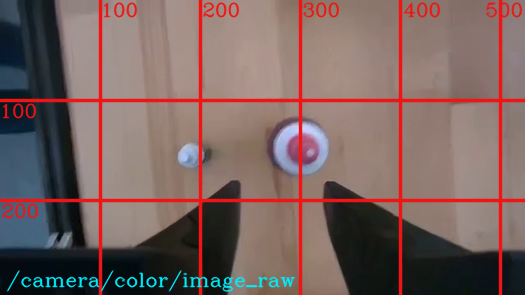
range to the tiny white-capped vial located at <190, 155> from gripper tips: 4.1 in
